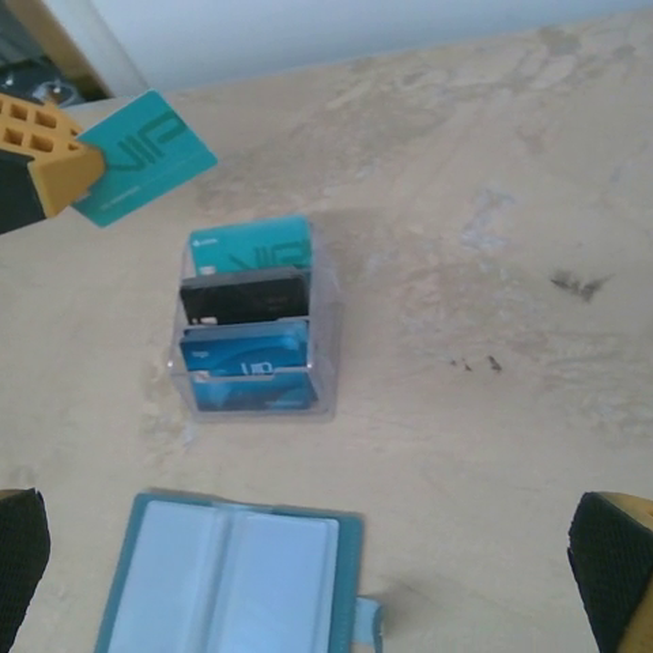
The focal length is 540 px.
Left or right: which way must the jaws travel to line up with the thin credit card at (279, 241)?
left

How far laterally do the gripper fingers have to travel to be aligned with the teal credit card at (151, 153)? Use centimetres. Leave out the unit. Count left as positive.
+8

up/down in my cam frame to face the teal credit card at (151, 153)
up

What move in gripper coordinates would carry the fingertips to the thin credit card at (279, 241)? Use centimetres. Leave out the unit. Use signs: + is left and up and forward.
+2, -4, +28

